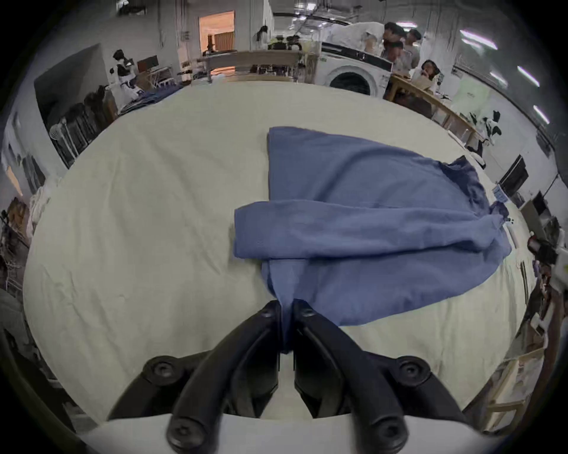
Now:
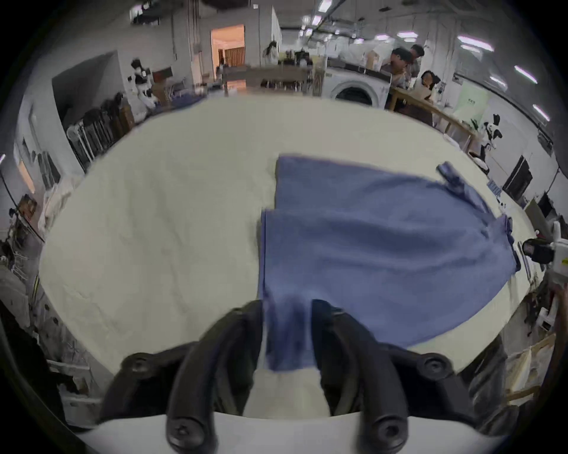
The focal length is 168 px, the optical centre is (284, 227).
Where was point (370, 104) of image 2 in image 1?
[368, 92]
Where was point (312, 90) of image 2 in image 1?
[304, 76]
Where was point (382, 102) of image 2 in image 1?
[381, 91]
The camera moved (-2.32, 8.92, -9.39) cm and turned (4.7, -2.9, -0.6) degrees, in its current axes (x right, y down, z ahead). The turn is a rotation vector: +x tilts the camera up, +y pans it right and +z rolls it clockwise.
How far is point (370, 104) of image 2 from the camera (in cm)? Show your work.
Same point in image 1: (368, 92)
Lens distortion: too large to triangulate
Estimated depth ≈ 109.1 cm
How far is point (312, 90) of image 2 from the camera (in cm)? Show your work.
Same point in image 1: (304, 76)
Lens distortion: too large to triangulate
Estimated depth ≈ 123.7 cm
